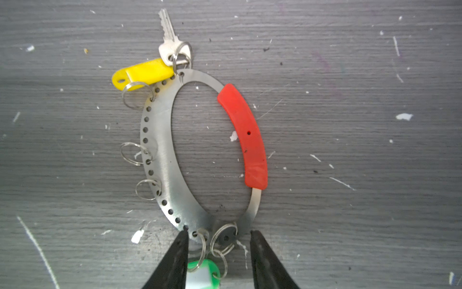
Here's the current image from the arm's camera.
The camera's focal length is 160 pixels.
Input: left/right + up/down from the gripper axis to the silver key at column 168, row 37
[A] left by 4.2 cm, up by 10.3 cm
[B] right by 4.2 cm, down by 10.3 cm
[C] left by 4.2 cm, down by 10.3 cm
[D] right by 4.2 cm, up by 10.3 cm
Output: A
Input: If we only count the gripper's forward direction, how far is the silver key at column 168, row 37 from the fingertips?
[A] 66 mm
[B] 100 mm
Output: B
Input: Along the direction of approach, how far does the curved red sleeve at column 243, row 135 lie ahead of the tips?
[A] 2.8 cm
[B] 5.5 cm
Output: B
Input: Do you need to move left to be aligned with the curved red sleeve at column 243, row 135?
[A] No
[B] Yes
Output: A
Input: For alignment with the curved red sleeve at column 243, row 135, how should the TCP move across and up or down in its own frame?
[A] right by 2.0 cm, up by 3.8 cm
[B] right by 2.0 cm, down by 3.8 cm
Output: A
